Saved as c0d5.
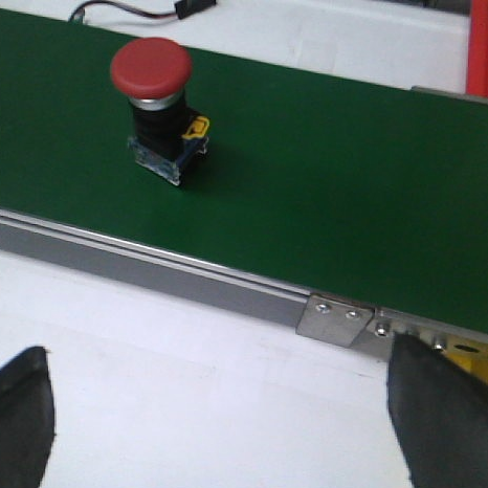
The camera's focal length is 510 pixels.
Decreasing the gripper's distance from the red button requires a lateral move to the left.
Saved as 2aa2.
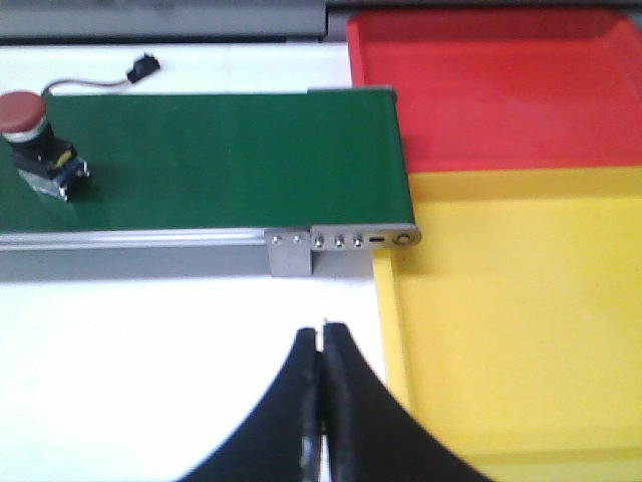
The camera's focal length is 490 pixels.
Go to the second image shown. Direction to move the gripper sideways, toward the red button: left.
